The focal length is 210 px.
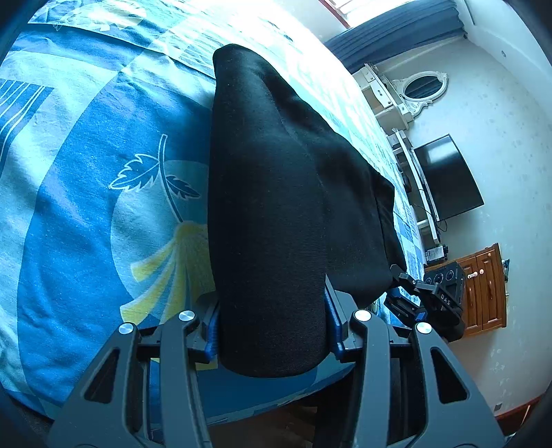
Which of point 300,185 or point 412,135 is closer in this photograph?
point 300,185

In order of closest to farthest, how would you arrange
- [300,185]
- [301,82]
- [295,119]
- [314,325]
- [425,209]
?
[314,325] → [300,185] → [295,119] → [301,82] → [425,209]

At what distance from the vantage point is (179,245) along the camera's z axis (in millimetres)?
116

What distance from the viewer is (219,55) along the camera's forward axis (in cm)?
14.4

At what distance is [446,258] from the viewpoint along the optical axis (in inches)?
57.07

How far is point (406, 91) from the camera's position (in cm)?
215.7

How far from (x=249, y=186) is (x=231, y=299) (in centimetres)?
4.9

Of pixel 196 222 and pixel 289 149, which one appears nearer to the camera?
pixel 289 149

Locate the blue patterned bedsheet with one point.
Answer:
(86,207)

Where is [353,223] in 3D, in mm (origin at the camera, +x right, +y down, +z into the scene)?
(79, 1, 205)

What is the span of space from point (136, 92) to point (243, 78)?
8.7 centimetres

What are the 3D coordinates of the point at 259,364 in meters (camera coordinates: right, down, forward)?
(-0.006, 0.056, 0.070)

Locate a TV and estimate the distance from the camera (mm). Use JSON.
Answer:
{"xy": [449, 176], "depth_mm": 1471}

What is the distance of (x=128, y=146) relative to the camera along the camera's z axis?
0.106 m

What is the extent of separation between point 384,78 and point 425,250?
2491 millimetres

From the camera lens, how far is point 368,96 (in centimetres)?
219.7

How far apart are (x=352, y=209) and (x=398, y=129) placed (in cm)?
266.2

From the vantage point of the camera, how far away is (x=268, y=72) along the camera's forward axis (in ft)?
0.514

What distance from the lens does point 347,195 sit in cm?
21.4

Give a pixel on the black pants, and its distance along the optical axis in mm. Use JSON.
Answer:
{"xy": [276, 193], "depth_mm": 94}
